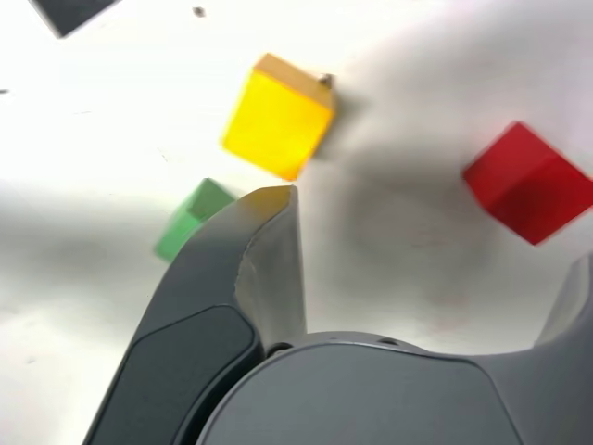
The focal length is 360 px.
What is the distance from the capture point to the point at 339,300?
0.911ft

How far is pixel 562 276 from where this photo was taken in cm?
24.7

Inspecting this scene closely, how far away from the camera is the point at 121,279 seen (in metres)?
0.28

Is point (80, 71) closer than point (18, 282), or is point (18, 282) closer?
point (80, 71)

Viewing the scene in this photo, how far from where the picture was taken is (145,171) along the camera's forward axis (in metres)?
0.23

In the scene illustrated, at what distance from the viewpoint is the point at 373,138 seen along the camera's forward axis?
0.20 m

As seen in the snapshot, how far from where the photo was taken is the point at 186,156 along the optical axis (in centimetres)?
21.8

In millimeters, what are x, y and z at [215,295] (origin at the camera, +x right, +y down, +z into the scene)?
(-17, 15, 77)

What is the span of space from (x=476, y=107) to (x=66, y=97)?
0.740ft

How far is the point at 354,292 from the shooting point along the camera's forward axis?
271 mm

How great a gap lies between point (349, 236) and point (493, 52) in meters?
0.13

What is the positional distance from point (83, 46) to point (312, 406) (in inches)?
8.32

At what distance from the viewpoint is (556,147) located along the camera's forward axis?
19.7cm

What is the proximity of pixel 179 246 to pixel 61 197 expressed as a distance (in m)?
0.10

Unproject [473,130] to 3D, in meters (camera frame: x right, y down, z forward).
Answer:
(0.098, -0.050, 0.195)

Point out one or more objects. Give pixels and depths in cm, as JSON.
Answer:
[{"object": "green cube", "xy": [190, 221], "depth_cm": 19.5}, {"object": "red cube", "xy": [528, 183], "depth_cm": 16.8}, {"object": "yellow cube", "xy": [278, 117], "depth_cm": 15.9}]

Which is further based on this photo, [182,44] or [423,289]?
[423,289]

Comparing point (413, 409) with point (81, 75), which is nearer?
point (413, 409)
